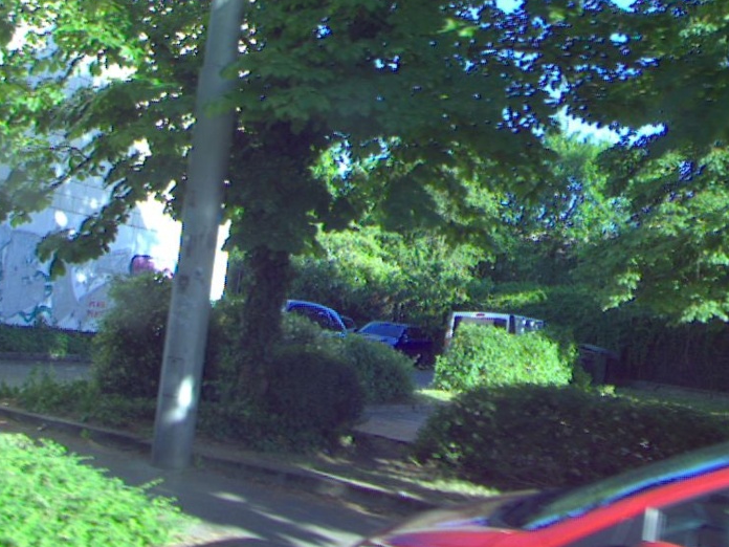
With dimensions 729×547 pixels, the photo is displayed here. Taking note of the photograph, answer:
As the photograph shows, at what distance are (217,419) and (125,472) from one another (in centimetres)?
176

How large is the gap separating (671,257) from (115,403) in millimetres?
17105

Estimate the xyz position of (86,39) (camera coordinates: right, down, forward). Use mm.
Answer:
(-2275, -1839, 8300)

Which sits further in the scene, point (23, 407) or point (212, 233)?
point (23, 407)

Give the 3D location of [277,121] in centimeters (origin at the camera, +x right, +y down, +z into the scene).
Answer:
(-71, -115, 812)

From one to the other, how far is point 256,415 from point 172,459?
1546 millimetres

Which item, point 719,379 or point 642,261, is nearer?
point 642,261

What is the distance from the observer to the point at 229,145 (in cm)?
834

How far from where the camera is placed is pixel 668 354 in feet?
119

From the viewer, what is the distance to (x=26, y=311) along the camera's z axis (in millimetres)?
17989

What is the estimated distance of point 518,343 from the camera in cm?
2237

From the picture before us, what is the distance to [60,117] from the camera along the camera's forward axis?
418 inches

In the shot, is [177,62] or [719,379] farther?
[719,379]

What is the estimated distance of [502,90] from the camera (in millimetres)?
7900

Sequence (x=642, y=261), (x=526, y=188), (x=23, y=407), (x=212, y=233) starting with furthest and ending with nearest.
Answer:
(x=642, y=261) > (x=526, y=188) > (x=23, y=407) > (x=212, y=233)

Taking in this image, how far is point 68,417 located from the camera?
9234 millimetres

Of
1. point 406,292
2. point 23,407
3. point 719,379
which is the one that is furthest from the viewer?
point 406,292

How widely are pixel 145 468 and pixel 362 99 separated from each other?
10.5ft

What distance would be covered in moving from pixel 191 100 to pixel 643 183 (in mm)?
17396

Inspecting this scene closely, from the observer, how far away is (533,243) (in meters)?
67.3

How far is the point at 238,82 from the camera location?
27.3 feet

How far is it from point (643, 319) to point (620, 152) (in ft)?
33.8

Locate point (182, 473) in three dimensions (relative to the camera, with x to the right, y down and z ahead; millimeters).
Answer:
(-1434, 1508, 7941)
